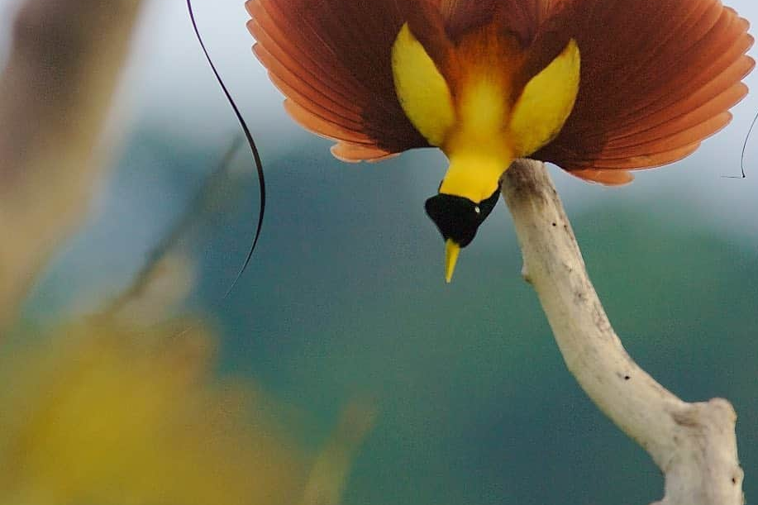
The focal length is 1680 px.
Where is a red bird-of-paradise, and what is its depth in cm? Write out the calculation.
Pixel: (500, 26)
Edges: (246, 4), (746, 47)
Size in the image = √((746 − 246)² + (47 − 4)²) = 502 px
True size ≈ 28.0 cm
Depth = focal length × true size / size in the image = 1680 × 28.0 / 502 = 93.7 cm
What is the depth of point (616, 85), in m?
0.94
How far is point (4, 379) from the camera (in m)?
1.11
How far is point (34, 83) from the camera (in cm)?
62.5
